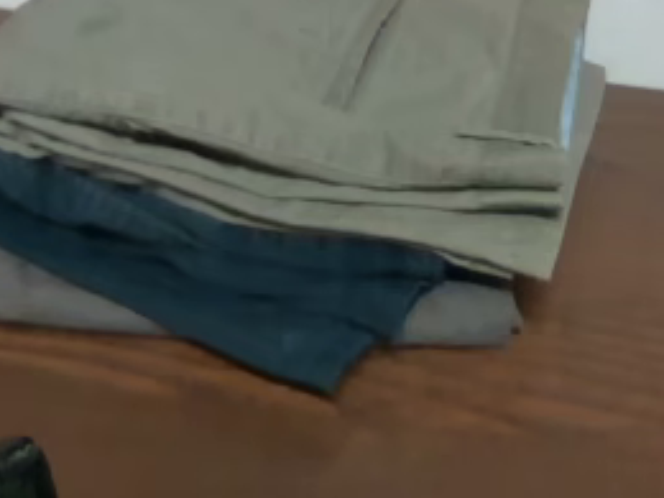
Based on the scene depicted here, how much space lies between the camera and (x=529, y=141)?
381 mm

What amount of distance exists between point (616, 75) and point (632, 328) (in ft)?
0.907

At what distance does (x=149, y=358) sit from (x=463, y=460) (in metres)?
0.131

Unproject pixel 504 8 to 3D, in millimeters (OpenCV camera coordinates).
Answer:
(100, -139, 465)

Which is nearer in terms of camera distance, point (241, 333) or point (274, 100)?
point (241, 333)

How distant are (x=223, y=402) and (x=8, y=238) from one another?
115 millimetres

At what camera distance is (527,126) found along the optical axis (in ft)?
1.305

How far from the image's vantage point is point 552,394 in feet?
1.107

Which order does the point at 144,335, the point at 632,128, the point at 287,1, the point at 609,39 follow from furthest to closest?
the point at 609,39 → the point at 632,128 → the point at 287,1 → the point at 144,335

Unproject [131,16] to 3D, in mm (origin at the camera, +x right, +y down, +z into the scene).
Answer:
(-93, -110, 400)

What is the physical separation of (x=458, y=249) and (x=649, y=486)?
116 mm

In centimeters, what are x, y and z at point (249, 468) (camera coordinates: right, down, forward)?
(-2.8, 7.7, 30.6)

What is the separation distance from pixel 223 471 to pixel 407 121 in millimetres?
175

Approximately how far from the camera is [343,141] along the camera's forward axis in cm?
36.2

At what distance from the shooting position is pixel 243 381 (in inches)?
13.35

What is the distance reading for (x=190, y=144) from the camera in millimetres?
363

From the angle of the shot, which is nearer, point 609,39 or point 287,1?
point 287,1

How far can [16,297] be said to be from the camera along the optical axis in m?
0.353

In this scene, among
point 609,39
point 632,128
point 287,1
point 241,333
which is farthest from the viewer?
point 609,39

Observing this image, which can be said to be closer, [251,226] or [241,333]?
[241,333]

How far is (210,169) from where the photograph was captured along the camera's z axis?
0.361 metres

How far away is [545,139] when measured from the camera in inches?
15.02

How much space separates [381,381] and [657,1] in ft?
1.211
